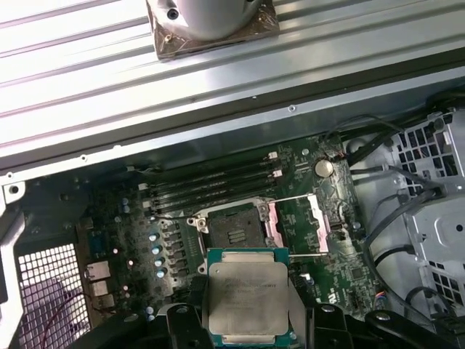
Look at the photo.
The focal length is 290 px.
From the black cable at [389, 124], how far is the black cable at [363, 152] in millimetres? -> Just about 42 mm.
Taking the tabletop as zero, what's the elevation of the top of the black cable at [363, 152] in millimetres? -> Its top is 18 mm up.
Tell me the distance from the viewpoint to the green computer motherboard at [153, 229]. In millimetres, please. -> Roughly 328 mm.
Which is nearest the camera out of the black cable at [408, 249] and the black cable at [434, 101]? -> Going with the black cable at [434, 101].
